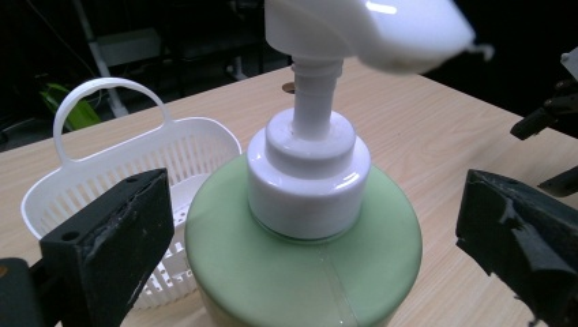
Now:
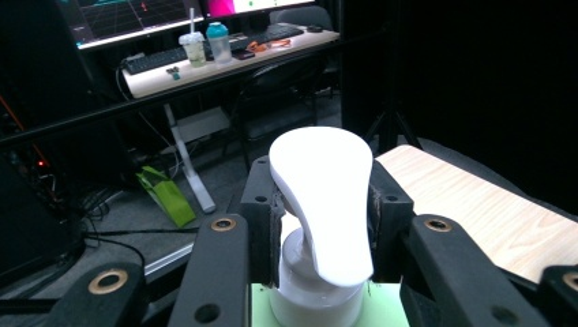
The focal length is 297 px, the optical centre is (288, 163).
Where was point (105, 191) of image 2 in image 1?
[7, 118]
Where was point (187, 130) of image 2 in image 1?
[111, 50]
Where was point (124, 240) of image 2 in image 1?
hidden
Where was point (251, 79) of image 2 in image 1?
out of view
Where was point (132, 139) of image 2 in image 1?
[41, 61]
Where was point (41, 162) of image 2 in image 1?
out of view
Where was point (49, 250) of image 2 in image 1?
out of view
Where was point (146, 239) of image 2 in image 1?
hidden
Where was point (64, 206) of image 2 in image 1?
out of view
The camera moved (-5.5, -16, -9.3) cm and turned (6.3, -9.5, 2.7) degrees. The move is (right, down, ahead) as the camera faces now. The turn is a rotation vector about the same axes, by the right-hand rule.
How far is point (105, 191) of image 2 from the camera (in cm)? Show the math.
Match in image 1: (7, 118)
Lens distortion: small
Without the rotation = (7, 118) rotated by (-6.3, 9.5, -2.7) degrees = (89, 165)
Parallax in y = 165 - 191 = -26 px
Pixels from centre = 165 - 163 = 2 px
Depth = (focal length * move down - pixels from centre * move ahead) / parallax = (297 * (-16) - 2 * (-9.3)) / (-26) = (-4752 - (-18.6)) / (-26) = -4733.4 / (-26) = 182.1 cm
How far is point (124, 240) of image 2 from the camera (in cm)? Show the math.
Match in image 1: hidden, so can't triangulate
Depth by eye: about 151.4 cm
